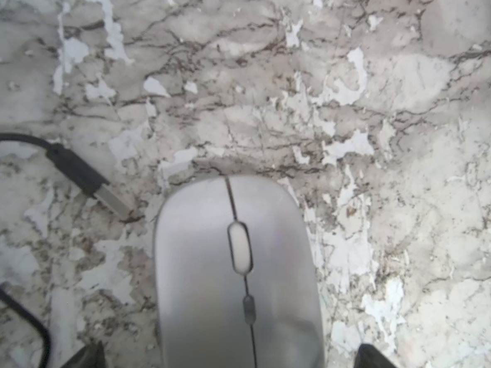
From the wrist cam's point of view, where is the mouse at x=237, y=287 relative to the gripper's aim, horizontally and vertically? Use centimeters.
Approximately 0.5 centimeters to the right and 2.1 centimeters up.
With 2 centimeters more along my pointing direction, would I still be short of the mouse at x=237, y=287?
No.
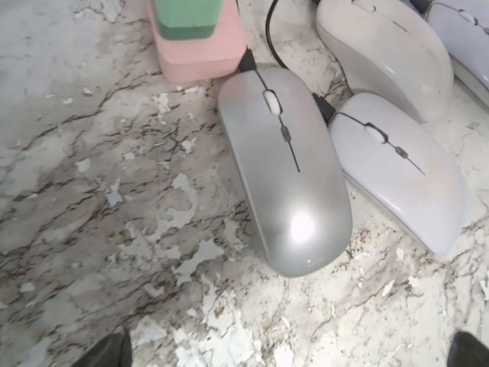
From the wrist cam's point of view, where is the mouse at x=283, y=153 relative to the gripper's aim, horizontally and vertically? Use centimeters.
Approximately 0.0 centimeters to the right and 1.6 centimeters up.
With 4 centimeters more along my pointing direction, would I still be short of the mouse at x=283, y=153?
Yes.
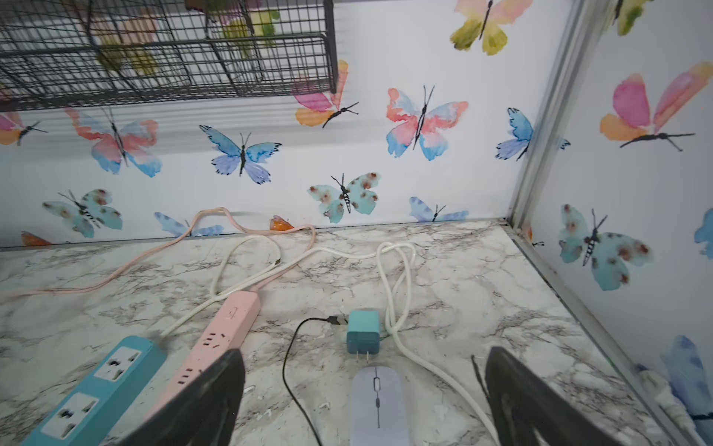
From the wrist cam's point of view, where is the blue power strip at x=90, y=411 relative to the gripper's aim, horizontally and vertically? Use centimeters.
Approximately 27.1 centimeters to the left and 18.3 centimeters down.
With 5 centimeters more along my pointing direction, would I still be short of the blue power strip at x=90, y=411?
Yes.
